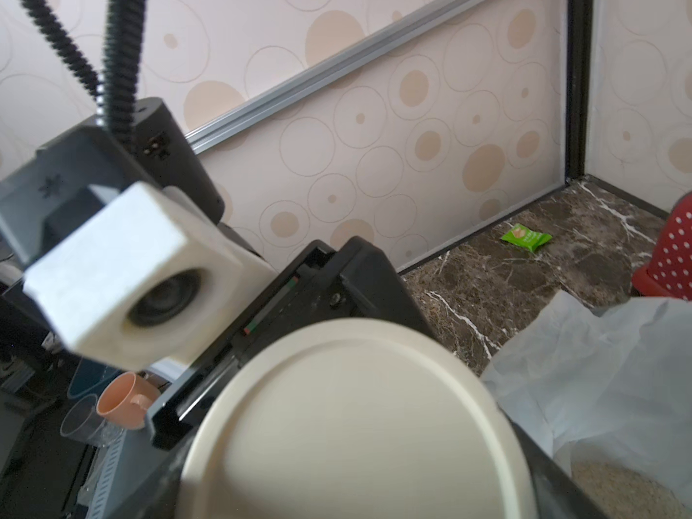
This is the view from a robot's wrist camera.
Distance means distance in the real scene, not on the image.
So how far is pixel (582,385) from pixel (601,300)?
0.394 meters

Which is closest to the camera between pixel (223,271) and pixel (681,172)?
pixel (223,271)

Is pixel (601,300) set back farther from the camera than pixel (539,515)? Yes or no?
yes

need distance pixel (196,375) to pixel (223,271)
0.072 meters

